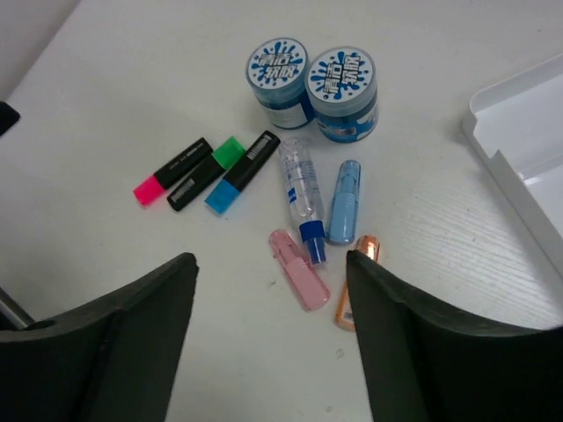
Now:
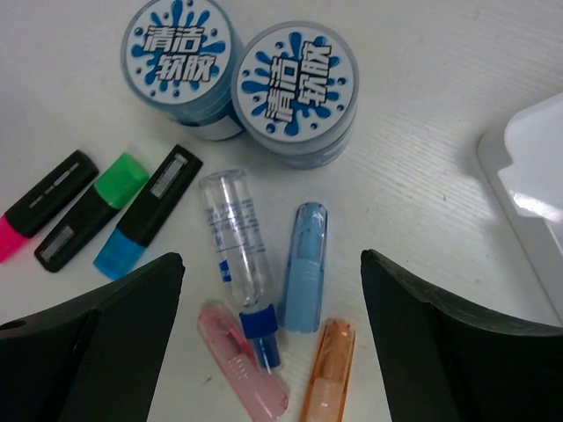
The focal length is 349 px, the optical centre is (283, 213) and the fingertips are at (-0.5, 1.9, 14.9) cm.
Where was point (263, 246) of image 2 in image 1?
[318, 190]
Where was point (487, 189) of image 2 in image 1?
[470, 150]
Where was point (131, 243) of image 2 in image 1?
[231, 187]
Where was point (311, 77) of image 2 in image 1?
[349, 71]
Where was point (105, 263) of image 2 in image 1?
[213, 200]
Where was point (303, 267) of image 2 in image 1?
[344, 198]
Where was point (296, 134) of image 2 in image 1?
[340, 98]
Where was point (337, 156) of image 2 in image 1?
[367, 133]
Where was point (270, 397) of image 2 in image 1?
[318, 287]
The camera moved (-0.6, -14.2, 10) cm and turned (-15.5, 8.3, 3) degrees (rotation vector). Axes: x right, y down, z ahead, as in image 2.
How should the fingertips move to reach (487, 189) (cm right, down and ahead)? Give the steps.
In image 1: (470, 150)
Lens distortion: small
Corrected for the turn = (470, 150) rotated by (15.5, -8.3, -3) degrees = (417, 44)
Disparity in y = 44 − 189 = -145 px
Pixels from centre = 44 − 213 = -169 px
Depth = (focal length × move down − pixels from centre × move ahead) / disparity = (349 × (-14.2) − (-169) × 10) / (-145) = (-4955.8 − (-1690)) / (-145) = -3265.8 / (-145) = 22.5 cm
Right of the camera ≈ 13.3 cm
Down from the camera ≈ -1.6 cm
From the fingertips = (right, down, depth) − fingertips = (13.3, -1.6, 22.5) − (-0.5, 1.9, 14.9) = (13.8, -3.5, 7.6) cm
Would the fingertips close on that exact spot? no
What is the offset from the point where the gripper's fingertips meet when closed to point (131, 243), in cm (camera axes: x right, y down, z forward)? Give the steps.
In image 1: (231, 187)
Lens distortion: small
Corrected for the turn = (231, 187) rotated by (15.5, -8.3, -3) degrees = (169, 89)
Disparity in y = 89 − 243 = -154 px
Pixels from centre = 89 − 213 = -124 px
Depth = (focal length × move down − pixels from centre × move ahead) / disparity = (349 × (-14.2) − (-124) × 10) / (-154) = (-4955.8 − (-1240)) / (-154) = -3715.8 / (-154) = 24.1 cm
Right of the camera = (x − centre x) × depth / focal length = (131 − 283) × 24.1 / 349 = -10.5 cm
Down from the camera = (y − centre y) × depth / focal length = (243 − 213) × 24.1 / 349 = 2.1 cm
From the fingertips = (right, down, depth) − fingertips = (-10.5, 2.1, 24.1) − (-0.5, 1.9, 14.9) = (-10.0, 0.2, 9.2) cm
Would the fingertips close on that exact spot? no
